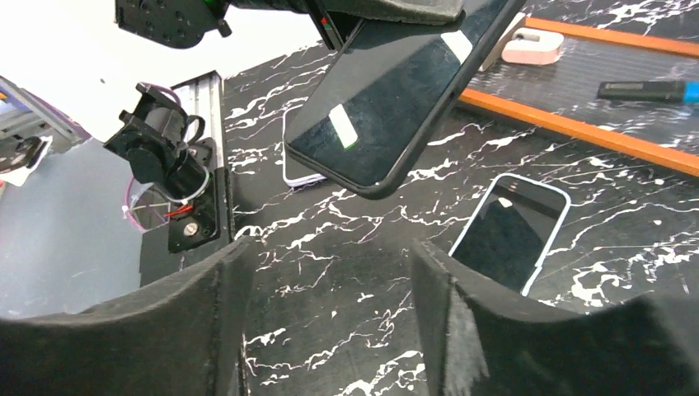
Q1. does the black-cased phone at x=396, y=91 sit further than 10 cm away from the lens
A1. Yes.

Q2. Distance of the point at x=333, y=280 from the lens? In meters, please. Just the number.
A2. 0.376

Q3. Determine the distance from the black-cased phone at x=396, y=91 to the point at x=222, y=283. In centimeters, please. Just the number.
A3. 12.0

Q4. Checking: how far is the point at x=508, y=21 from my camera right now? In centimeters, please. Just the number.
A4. 17.2

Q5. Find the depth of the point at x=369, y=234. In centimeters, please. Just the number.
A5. 39.7

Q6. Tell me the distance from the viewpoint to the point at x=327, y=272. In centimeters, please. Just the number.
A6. 38.3

